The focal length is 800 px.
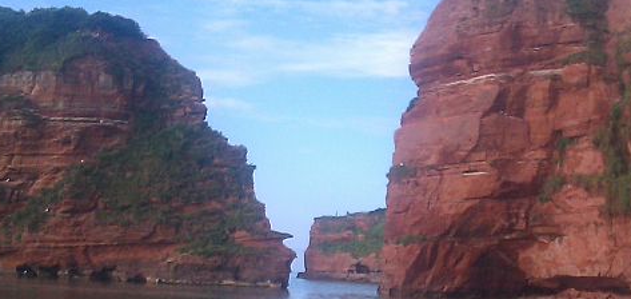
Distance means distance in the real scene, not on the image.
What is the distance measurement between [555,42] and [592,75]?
11.3 feet

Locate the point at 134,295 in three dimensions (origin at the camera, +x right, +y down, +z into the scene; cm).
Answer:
(-901, 731, 4082)

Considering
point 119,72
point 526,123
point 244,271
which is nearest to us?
point 526,123

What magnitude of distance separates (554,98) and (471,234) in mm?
8761

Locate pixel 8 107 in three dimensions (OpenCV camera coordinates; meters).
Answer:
(-25.86, -3.55, 70.24)

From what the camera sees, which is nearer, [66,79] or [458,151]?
[458,151]

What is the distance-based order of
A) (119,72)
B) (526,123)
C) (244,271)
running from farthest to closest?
(119,72) > (244,271) > (526,123)

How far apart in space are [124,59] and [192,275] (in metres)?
25.8

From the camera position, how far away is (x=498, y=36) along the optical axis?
44.9 metres

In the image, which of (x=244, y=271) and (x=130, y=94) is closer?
(x=244, y=271)

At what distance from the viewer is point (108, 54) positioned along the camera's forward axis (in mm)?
77969

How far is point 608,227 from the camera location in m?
38.4

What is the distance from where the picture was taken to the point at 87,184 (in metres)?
67.2

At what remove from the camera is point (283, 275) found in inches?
2544

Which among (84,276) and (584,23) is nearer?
(584,23)

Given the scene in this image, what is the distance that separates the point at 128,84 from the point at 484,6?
4020 cm

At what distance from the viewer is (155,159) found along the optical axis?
2837 inches

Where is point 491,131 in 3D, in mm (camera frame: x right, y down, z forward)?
(9707, -997, 43487)

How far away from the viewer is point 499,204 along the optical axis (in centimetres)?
4327

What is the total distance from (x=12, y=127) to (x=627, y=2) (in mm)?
50227

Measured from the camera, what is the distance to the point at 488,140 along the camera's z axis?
43430 millimetres

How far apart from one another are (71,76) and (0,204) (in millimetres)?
13399

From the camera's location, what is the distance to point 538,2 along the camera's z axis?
45269 millimetres
